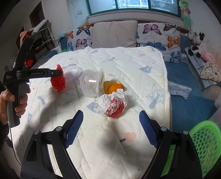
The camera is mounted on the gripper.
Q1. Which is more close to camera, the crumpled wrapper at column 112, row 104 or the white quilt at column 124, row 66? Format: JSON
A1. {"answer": "crumpled wrapper"}

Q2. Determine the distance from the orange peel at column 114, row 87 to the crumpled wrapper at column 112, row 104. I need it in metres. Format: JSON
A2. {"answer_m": 0.064}

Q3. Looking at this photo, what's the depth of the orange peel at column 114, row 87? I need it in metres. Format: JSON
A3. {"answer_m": 0.195}

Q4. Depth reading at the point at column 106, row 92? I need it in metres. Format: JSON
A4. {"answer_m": 0.202}

